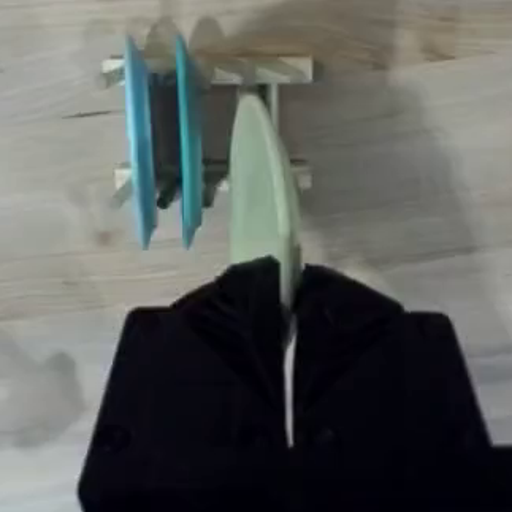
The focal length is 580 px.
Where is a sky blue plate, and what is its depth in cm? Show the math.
Location: (138, 80)
Opposite edges: (134, 44), (146, 247)
Size in pixels = sqrt((146 - 134)^2 + (247 - 44)^2) = 203 px
Real size ≈ 9.9 cm
Distance from the camera = focal length * real size / size in pixels = 580 * 9.9 / 203 = 28.3 cm
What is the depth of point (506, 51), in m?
0.367
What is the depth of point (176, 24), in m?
0.354
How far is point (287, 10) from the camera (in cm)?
35.3
